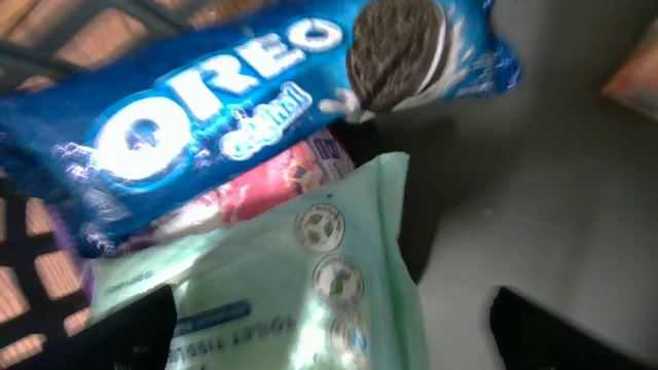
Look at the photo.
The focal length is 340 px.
Relative to the jaws, the side-to-side position of the Oreo pack at (156, 124) is 0.053 m to the left.
The vertical component of the Oreo pack at (156, 124)'s offset from the gripper axis, in the wrist image, is 0.044 m up.
The gripper's remaining advance to be level with the Oreo pack at (156, 124) is 0.029 m.
